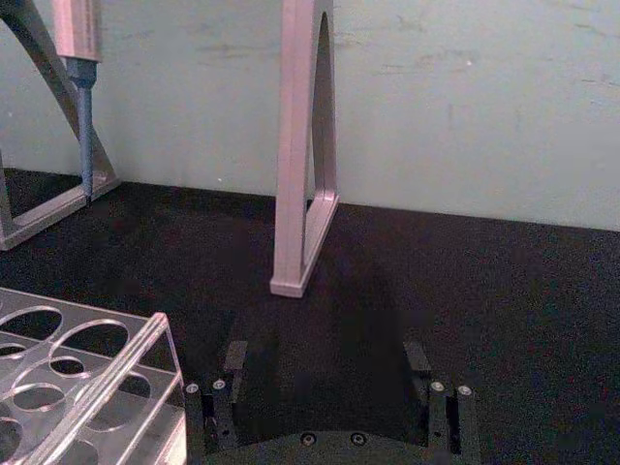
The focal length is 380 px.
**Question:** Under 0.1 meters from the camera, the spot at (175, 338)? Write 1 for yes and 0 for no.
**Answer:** 0

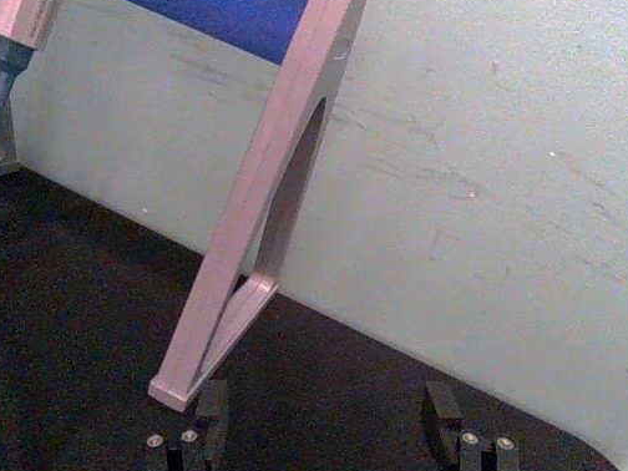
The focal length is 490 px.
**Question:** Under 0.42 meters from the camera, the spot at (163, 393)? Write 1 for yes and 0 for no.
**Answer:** 1

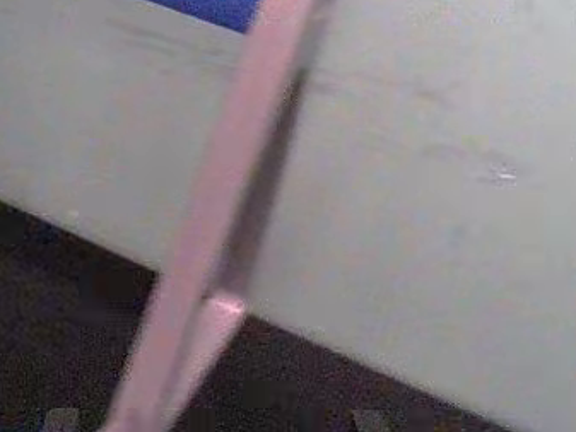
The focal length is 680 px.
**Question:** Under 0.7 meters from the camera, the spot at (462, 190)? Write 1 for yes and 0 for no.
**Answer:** 1

